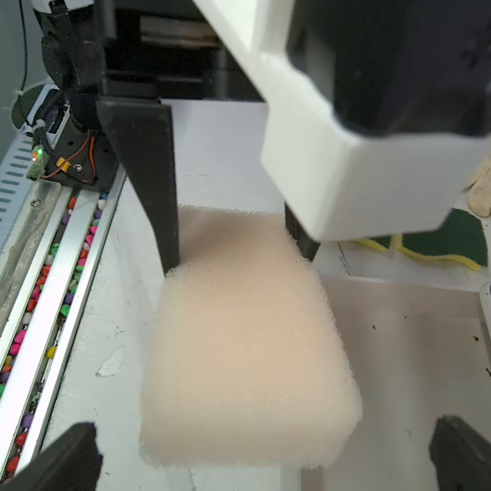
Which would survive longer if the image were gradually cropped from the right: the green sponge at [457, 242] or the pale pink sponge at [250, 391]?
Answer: the pale pink sponge
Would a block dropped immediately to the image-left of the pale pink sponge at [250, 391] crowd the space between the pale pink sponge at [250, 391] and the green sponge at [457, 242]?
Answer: no
